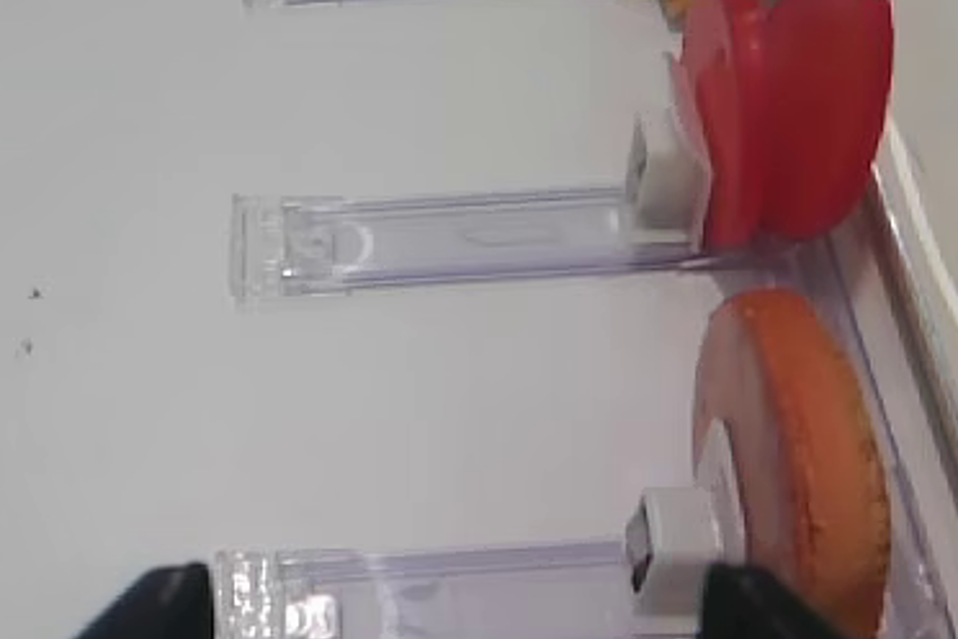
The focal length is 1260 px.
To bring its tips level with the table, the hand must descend 20 centimeters.
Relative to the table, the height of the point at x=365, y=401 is 0 centimeters.
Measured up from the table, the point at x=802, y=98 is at 7 centimeters.
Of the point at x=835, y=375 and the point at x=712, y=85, the point at x=712, y=85 is lower.
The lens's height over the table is 31 centimeters.
